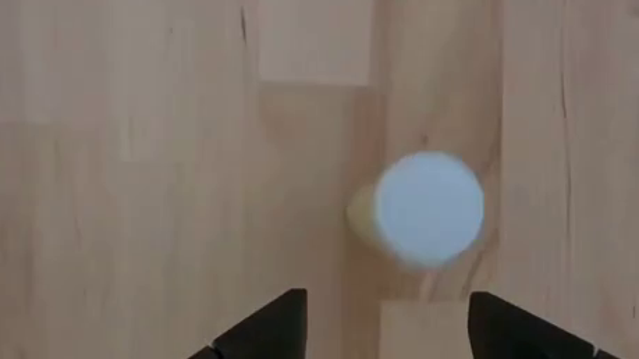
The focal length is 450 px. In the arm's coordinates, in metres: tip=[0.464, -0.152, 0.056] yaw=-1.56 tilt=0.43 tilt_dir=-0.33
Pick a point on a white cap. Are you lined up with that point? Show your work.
White cap: pixel (428, 209)
Spot straight below the gripper: (357, 298)
Gap right in the picture ≈ 0.006 m
Gap up in the picture ≈ 0.026 m
Picture right, in the arm's axes = (cos(yaw), sin(yaw)) = (cos(-1.56), sin(-1.56)) = (0.011, -1.000)
Picture up, in the arm's axes = (-sin(yaw), cos(yaw)) = (1.000, 0.011)
Move = gap right × picture right + gap up × picture up = 0.006 × (0.011, -1.000) + 0.026 × (1.000, 0.011) = (0.026, -0.006) m
Target = tip + move = (0.464, -0.152) + (0.026, -0.006) = (0.490, -0.158) m
Distance to move = √(0.026² + (-0.006)²) = 0.027 m
Lined up (within 0.02 m)? 0.027 ≥ 0.02, so no
